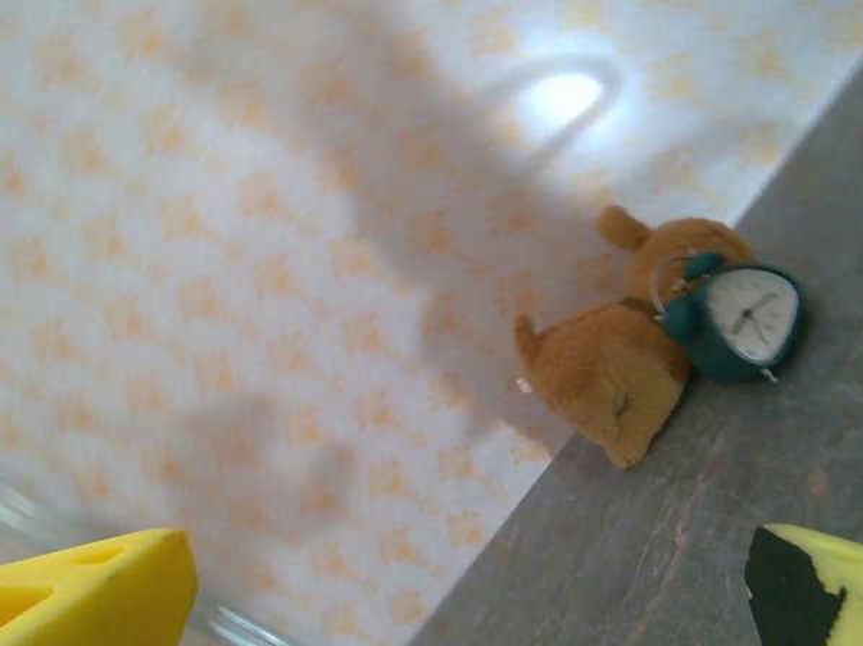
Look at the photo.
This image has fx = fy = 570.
Operator: The plush toy — how far ahead of the fingertips along the approach axis?
Robot: 379 millimeters.
Operator: What lateral offset do the fingertips have to make up to be aligned with the clock?
Robot: Right 209 millimeters.
Operator: Estimate how much forward motion is left before the fingertips draw even with the clock.
Robot: 330 millimeters.
